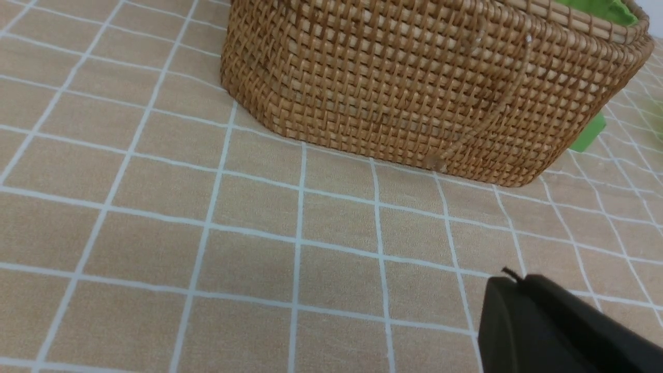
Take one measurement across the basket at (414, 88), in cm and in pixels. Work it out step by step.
True span ~ 24.4 cm
Opposite edges: (228, 93), (617, 93)
Span in the image = 617 - 228 = 389 px
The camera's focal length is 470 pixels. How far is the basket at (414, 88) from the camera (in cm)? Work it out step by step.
Depth = focal length * true span / span in the image = 470 * 24.4 / 389 = 29.5 cm
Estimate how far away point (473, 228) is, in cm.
30.2
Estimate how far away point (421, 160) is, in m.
0.312
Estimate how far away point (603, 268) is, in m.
0.318
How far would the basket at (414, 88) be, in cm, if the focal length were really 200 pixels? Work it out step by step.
Depth = focal length * true span / span in the image = 200 * 24.4 / 389 = 12.5 cm
